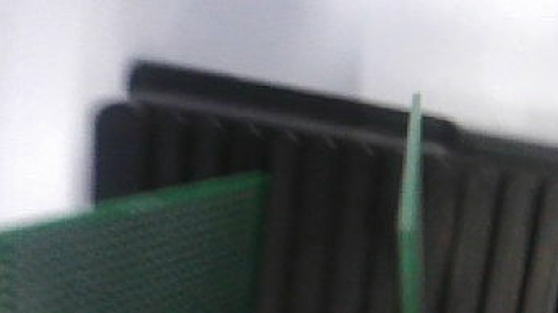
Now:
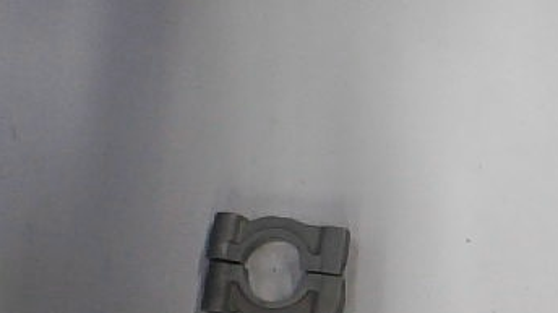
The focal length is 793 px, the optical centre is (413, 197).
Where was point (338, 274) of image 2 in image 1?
out of view
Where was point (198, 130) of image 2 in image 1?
out of view
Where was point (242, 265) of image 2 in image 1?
out of view
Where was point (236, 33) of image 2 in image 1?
out of view
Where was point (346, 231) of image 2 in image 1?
out of view
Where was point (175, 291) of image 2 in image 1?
out of view
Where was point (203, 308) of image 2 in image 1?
out of view
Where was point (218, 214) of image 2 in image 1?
out of view
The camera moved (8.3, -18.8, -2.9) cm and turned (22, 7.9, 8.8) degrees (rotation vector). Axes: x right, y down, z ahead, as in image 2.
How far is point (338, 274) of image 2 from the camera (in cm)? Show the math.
Same point in image 1: out of view, so can't triangulate
Depth ≈ 29.9 cm
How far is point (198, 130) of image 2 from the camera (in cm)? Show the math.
Same point in image 1: out of view, so can't triangulate
Depth ≈ 32.6 cm
